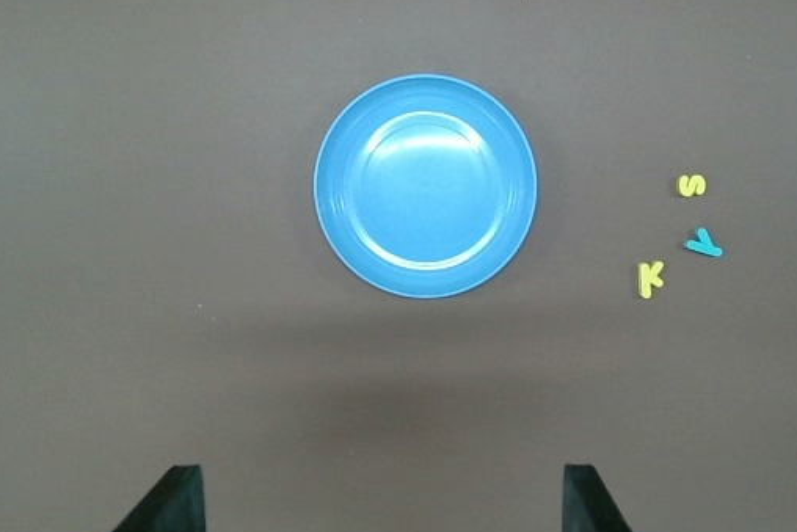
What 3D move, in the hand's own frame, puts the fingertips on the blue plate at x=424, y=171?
0.4 inches right / 3.8 inches up / 15.8 inches forward

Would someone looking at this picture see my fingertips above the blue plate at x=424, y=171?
no

